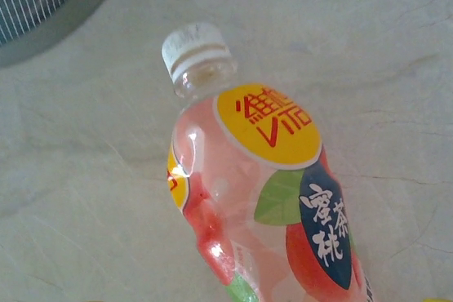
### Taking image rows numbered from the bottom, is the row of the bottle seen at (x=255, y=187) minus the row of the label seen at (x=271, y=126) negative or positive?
negative

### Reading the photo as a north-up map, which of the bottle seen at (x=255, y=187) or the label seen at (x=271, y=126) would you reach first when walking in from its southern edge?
the bottle

